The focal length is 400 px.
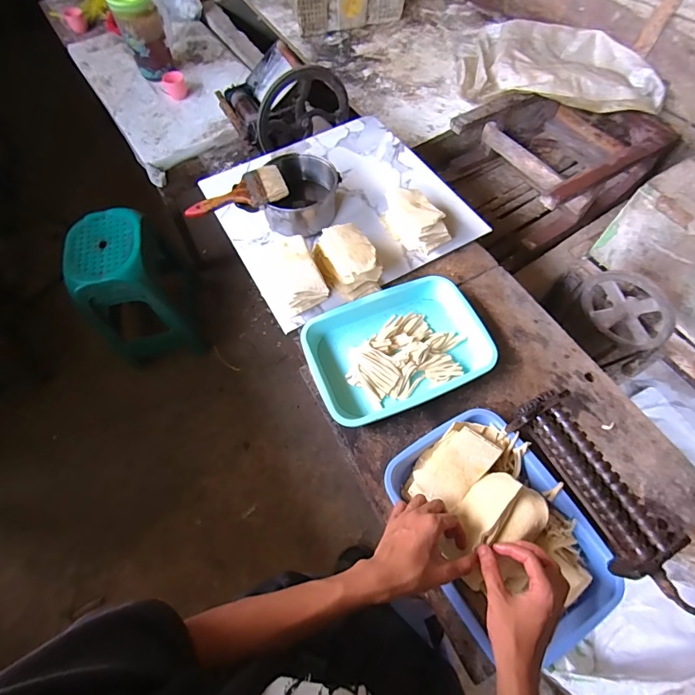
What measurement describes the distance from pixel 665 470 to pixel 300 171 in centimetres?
87.4

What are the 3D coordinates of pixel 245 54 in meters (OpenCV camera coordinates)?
(-0.441, -1.264, 1.740)

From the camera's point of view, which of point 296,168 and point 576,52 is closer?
point 296,168

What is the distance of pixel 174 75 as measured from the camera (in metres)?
1.54

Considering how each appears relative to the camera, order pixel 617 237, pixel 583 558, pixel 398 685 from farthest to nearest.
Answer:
pixel 617 237
pixel 583 558
pixel 398 685

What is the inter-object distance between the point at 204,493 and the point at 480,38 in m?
2.01

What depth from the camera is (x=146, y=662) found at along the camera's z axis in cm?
30.6

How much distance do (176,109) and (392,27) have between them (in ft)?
3.14

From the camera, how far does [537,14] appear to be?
154.3 centimetres

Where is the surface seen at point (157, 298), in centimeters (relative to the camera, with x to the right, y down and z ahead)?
(-66.0, -16.9, 139.7)

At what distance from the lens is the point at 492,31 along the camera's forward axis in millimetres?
1521

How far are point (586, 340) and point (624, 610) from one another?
72.5 cm

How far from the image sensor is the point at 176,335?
166.4 centimetres

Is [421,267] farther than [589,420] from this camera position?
Yes

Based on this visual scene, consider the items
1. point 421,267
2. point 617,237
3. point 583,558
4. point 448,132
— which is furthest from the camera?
point 448,132

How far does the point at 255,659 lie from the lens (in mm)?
371

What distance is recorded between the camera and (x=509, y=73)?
1370mm

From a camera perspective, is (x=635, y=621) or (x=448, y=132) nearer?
(x=635, y=621)

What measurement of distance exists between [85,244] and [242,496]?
40.09 inches

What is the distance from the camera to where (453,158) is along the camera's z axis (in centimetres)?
148.7

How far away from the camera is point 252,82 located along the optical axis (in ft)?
3.78

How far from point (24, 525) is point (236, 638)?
1460 mm

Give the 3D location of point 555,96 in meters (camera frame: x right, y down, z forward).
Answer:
(0.682, -0.824, 1.323)
